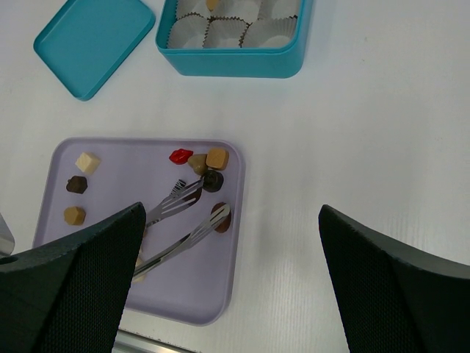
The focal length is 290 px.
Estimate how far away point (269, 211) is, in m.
0.337
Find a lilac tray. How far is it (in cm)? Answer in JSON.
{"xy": [188, 290], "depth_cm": 34.5}
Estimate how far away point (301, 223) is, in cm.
32.3
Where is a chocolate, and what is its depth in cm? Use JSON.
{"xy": [77, 184], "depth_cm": 40.7}
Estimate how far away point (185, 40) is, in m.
0.413
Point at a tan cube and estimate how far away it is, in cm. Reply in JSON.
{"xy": [217, 156], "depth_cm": 35.5}
